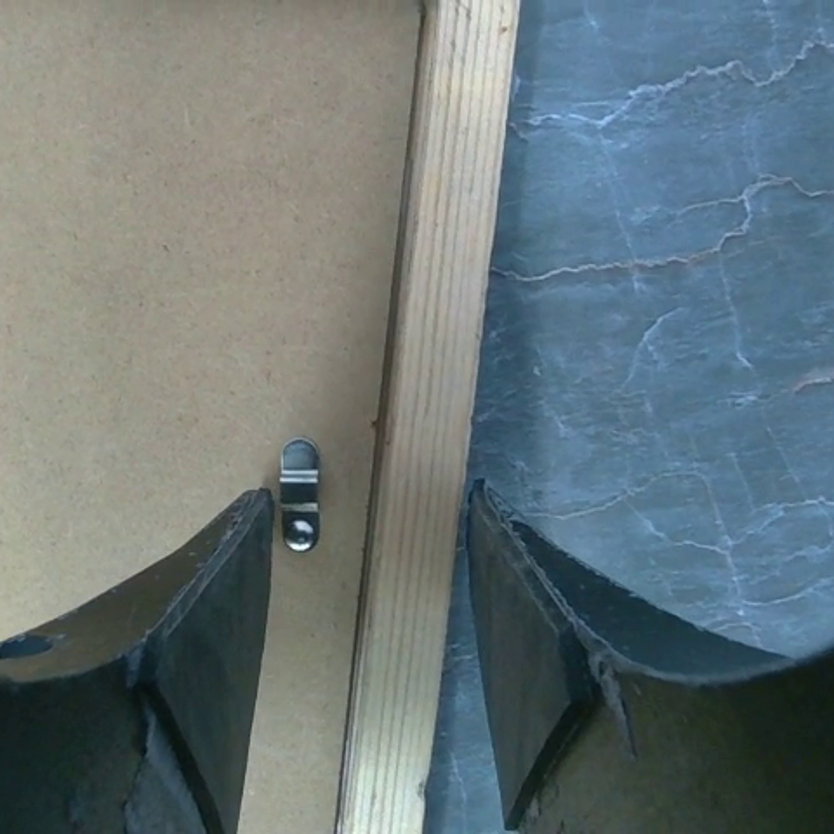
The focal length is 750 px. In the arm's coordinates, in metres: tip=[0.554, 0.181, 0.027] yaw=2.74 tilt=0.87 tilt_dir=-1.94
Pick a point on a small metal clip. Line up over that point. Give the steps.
Small metal clip: pixel (301, 452)
Going straight down, the gripper lands at: (368, 503)
Gap right in the picture ≈ -0.015 m
Gap up in the picture ≈ 0.010 m
Picture right, in the arm's axes = (cos(yaw), sin(yaw)) = (cos(2.74), sin(2.74)) = (-0.920, 0.391)
Picture up, in the arm's axes = (-sin(yaw), cos(yaw)) = (-0.391, -0.920)
Move = gap right × picture right + gap up × picture up = -0.015 × (-0.920, 0.391) + 0.010 × (-0.391, -0.920) = (0.010, -0.015) m
Goal = tip + move = (0.554, 0.181) + (0.010, -0.015) = (0.564, 0.166) m
Length of the move = √(0.010² + (-0.015)²) = 0.018 m
Lined up already (within 0.02 m)? 0.018 < 0.02, so yes
